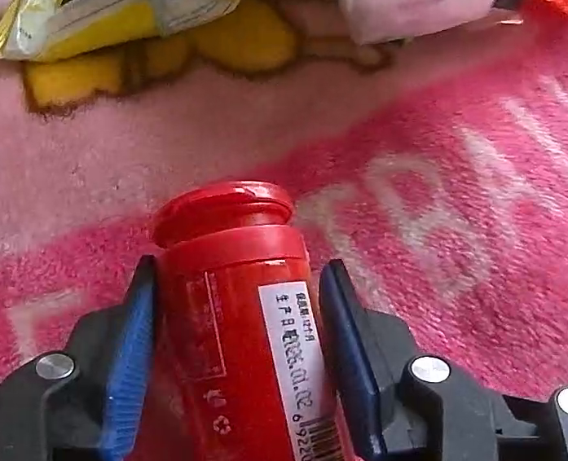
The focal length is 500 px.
Estimate how far from the lens the fluffy pink blanket at (410, 120) is. Answer in inches. No need to be exact. Use a full sentence.
From the lens, the fluffy pink blanket at (410, 120) is about 7 inches away.
Tell me how far into the scene the red plastic bottle at (247, 380) sits, measured from the camera. Answer in inches. No need to be exact. Use a full sentence.
The depth of the red plastic bottle at (247, 380) is 4 inches.
checking depth order, the spot at (376, 256) or the spot at (383, 67) nearer the camera? Use a full sentence.
Between the spot at (383, 67) and the spot at (376, 256), the nearer to the camera turns out to be the spot at (376, 256).
